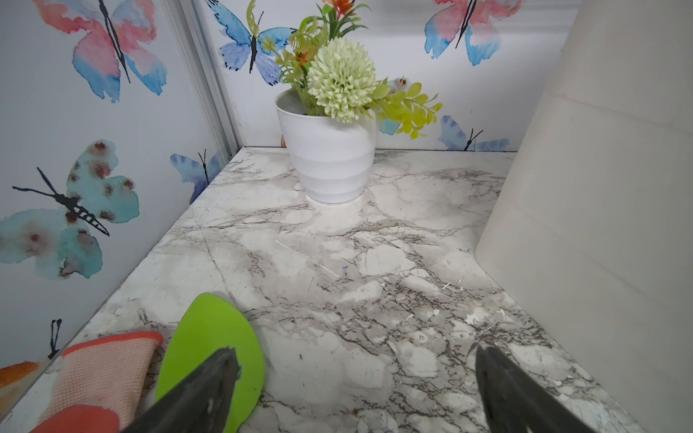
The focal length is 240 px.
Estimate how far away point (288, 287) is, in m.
0.238
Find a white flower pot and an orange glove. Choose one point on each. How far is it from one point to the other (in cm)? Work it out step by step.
White flower pot: at (329, 161), depth ≈ 27.7 cm
Orange glove: at (101, 370), depth ≈ 17.4 cm
Difference across the image ≈ 22.5 cm
Depth difference = 27.7 - 17.4 = 10.3 cm
Straight-line distance = √(difference across the image² + depth difference²) = √(22.5² + 10.3²) = 24.7 cm
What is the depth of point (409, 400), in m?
0.171
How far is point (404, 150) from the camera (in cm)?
44.3
